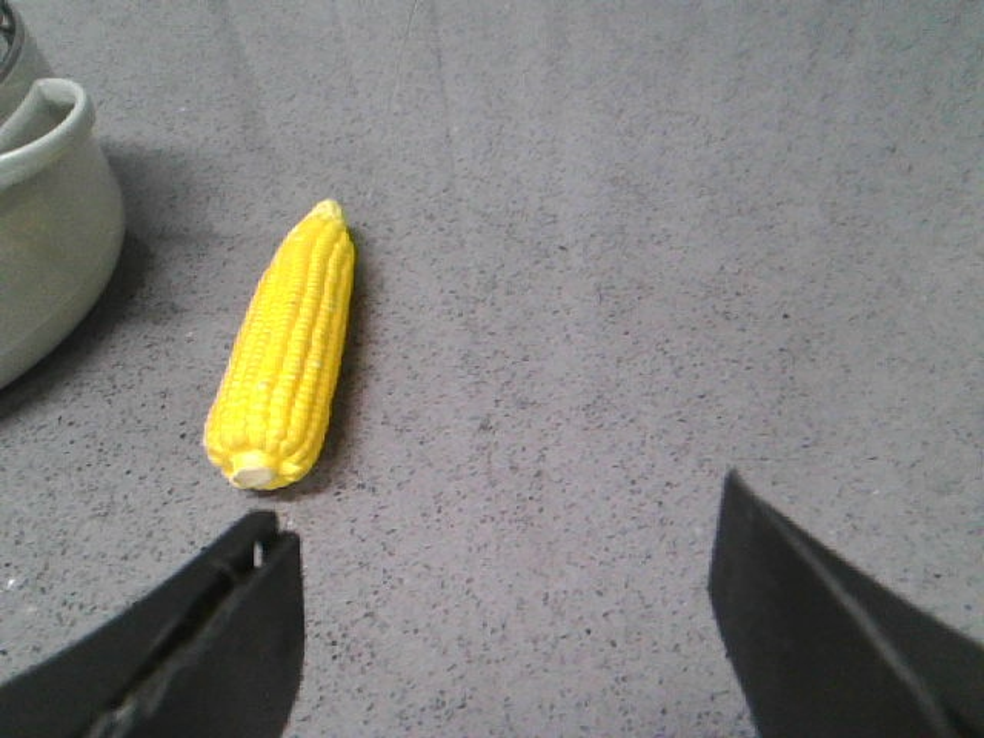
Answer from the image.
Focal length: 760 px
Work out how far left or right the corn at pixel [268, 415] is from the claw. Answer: left by 9.5 cm
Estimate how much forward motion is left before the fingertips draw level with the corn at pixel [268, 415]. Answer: 18.5 cm
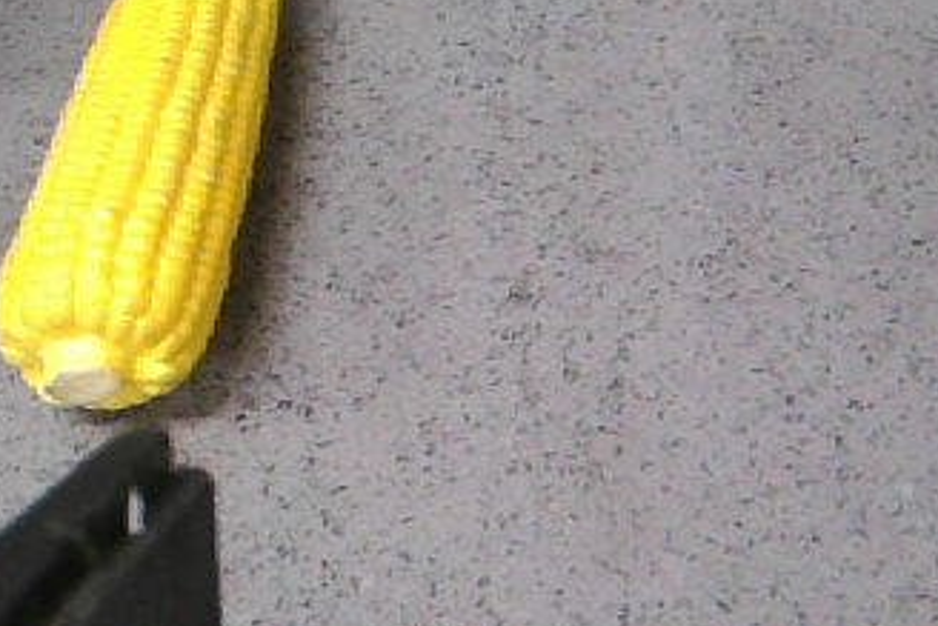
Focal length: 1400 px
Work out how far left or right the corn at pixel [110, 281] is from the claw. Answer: left by 10.4 cm
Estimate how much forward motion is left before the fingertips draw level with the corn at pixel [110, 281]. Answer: 18.0 cm
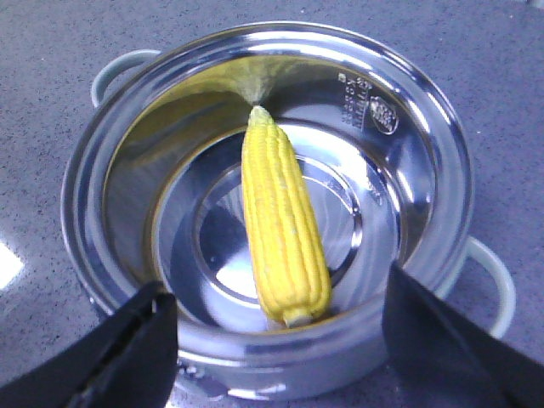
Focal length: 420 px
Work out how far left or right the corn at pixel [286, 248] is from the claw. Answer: right by 0.6 cm
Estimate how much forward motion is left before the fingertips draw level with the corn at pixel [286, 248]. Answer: 13.2 cm
